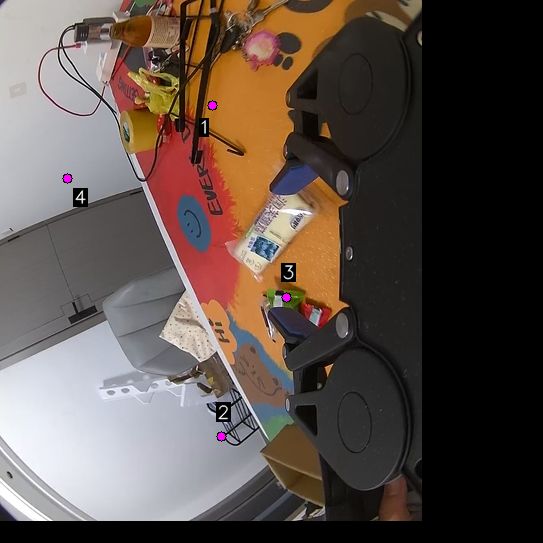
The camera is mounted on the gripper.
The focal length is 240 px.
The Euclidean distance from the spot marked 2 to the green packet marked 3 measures 2484 millimetres.
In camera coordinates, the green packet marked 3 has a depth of 266 millimetres.
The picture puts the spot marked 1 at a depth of 256 millimetres.
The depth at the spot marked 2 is 1966 millimetres.
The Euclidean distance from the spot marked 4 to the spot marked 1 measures 1233 millimetres.
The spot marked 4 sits 1139 millimetres from the camera.
